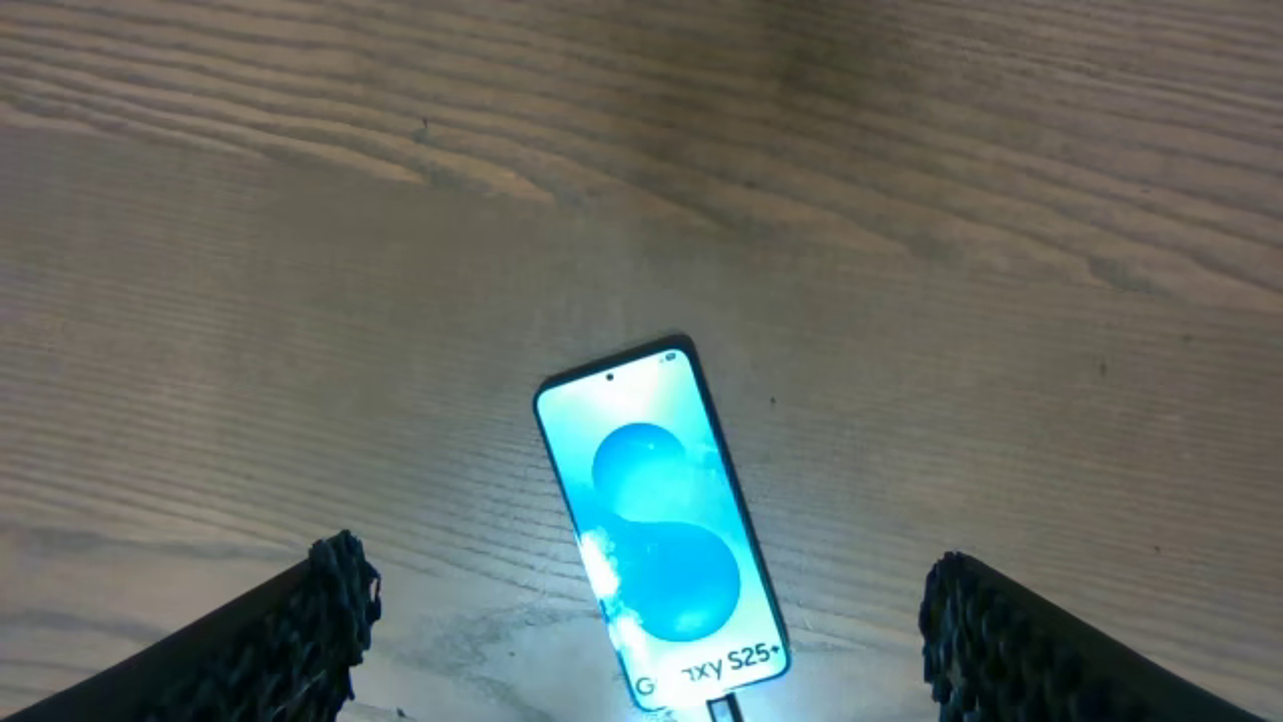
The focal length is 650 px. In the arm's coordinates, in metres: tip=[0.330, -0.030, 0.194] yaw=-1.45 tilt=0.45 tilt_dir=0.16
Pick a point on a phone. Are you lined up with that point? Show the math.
Phone: at (638, 454)
Spot straight below the gripper: (653, 433)
Error right in the image ≈ -0.007 m
Error up in the image ≈ -0.009 m
Image right, in the arm's axes = (cos(yaw), sin(yaw)) = (cos(-1.45), sin(-1.45)) = (0.121, -0.993)
Image up, in the arm's axes = (-sin(yaw), cos(yaw)) = (0.993, 0.121)
Move = error right × image right + error up × image up = -0.007 × (0.121, -0.993) + (-0.009) × (0.993, 0.121) = (-0.010, 0.006) m
New position = tip + move = (0.330, -0.030) + (-0.010, 0.006) = (0.320, -0.024) m
Distance to move = √((-0.010)² + 0.006²) = 0.012 m
Lined up (within 0.02 m)? 0.012 < 0.02, so yes
